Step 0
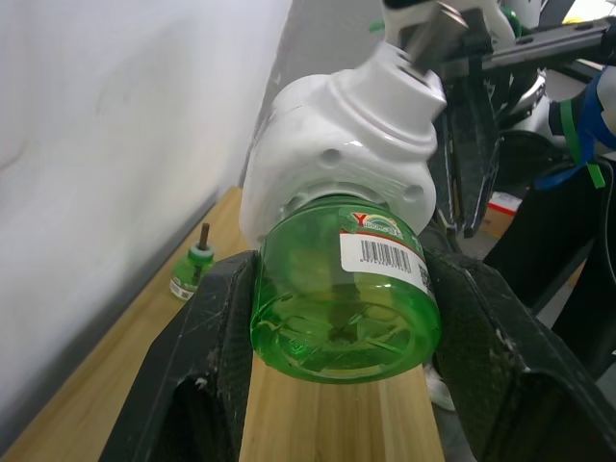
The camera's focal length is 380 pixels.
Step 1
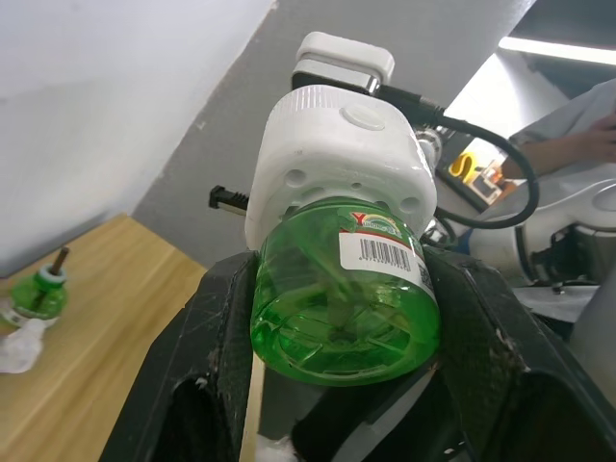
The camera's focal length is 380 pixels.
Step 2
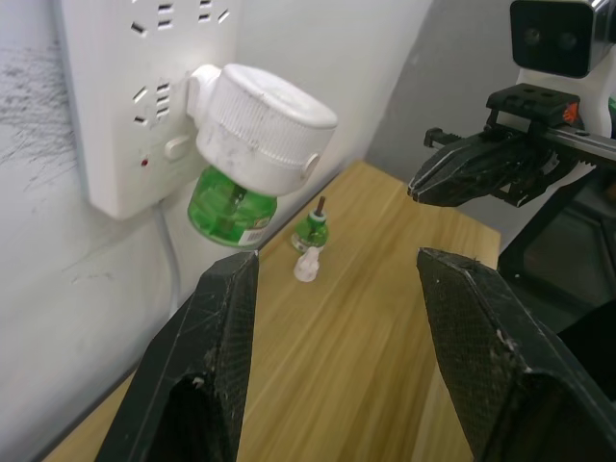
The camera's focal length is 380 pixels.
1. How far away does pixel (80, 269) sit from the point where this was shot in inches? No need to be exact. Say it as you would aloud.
Nine inches.
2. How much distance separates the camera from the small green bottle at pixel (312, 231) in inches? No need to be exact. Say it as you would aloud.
Eighteen inches.
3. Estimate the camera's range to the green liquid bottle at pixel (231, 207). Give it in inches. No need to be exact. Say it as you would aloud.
Seven inches.
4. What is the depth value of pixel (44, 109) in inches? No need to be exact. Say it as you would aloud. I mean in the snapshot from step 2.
Six inches.
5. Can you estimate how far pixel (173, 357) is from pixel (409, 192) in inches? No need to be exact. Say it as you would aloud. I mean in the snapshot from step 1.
Three inches.
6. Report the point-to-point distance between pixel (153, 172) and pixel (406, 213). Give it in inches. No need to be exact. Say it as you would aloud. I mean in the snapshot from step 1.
Twenty-three inches.
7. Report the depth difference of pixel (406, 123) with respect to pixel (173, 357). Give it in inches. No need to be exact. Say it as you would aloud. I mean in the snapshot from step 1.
Two inches.
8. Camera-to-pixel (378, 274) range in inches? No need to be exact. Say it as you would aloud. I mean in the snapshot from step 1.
Three inches.
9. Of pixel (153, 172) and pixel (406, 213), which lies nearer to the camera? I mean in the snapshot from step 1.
Pixel (406, 213).
